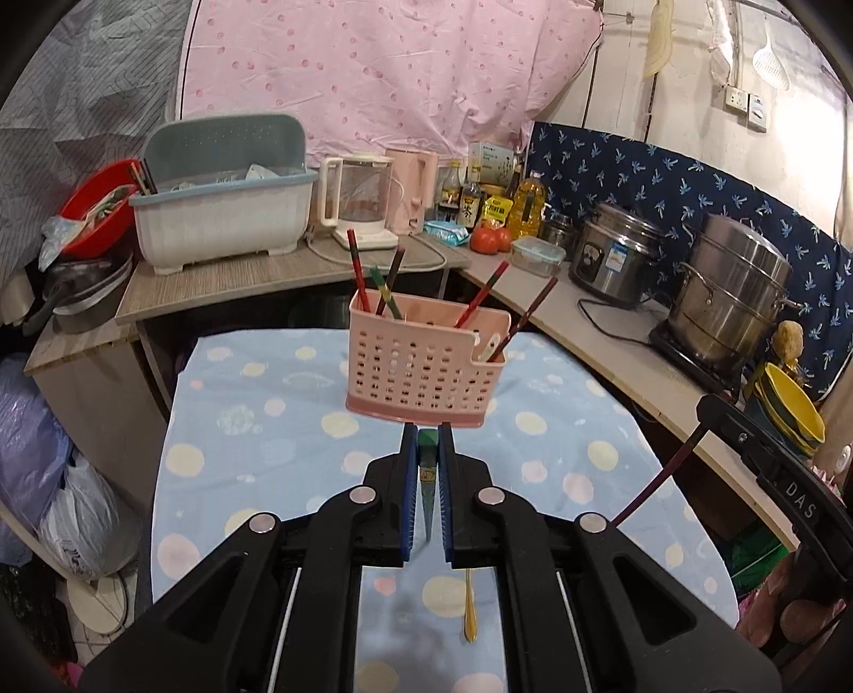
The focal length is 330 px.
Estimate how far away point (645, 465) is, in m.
0.397
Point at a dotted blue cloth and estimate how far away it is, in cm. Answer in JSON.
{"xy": [262, 432], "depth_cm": 35.4}
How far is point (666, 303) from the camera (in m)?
0.927
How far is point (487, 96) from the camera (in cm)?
94.2
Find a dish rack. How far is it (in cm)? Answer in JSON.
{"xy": [206, 212], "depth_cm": 48.0}
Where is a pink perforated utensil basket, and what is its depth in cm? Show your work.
Location: (416, 369)
Endpoints: (349, 349), (500, 373)
Span in pixels = sqrt((500 - 349)^2 + (373 - 349)^2) = 153 px
Real span: about 18.0 cm
Depth = focal length * real span / span in pixels = 330 * 18.0 / 153 = 38.8 cm
